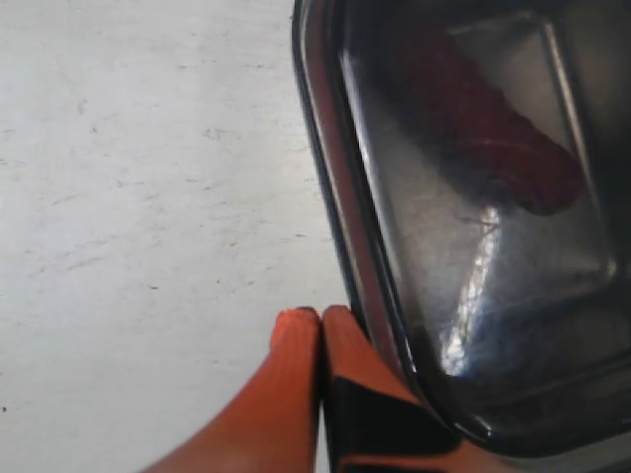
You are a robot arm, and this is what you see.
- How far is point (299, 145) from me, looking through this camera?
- 191 millimeters
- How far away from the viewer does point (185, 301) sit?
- 188 millimeters
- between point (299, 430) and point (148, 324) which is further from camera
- point (148, 324)
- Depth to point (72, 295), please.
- 183 millimeters
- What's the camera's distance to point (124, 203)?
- 184 millimeters
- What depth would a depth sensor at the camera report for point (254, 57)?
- 188 millimeters
